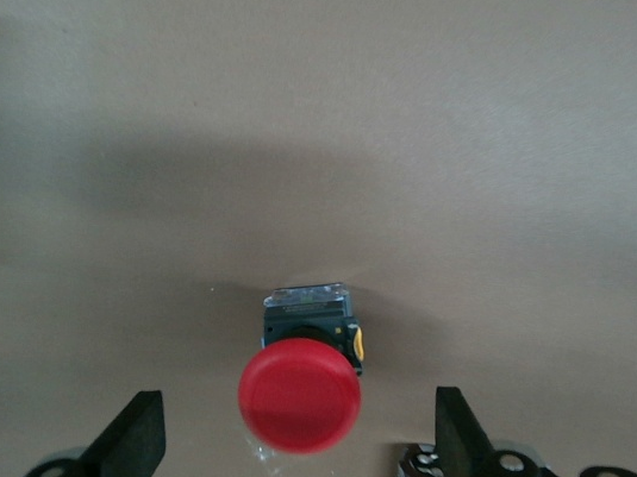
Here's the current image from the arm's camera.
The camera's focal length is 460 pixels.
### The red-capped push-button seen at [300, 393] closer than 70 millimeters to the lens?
no

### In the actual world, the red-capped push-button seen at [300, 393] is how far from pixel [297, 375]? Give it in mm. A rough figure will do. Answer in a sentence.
The straight-line distance between the red-capped push-button seen at [300, 393] and pixel [297, 375] is 6 millimeters.

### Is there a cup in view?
No, there's no cup in view.

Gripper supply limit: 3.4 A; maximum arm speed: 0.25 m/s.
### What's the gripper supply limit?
3.4 A

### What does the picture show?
A push-button with a round red cap and a dark body sits on a plain greyish-beige surface, with black gripper fingers at the bottom edge.

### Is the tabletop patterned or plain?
Mostly plain, with soft shadows

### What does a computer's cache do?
It keeps frequently used data close at hand so it can be accessed faster.

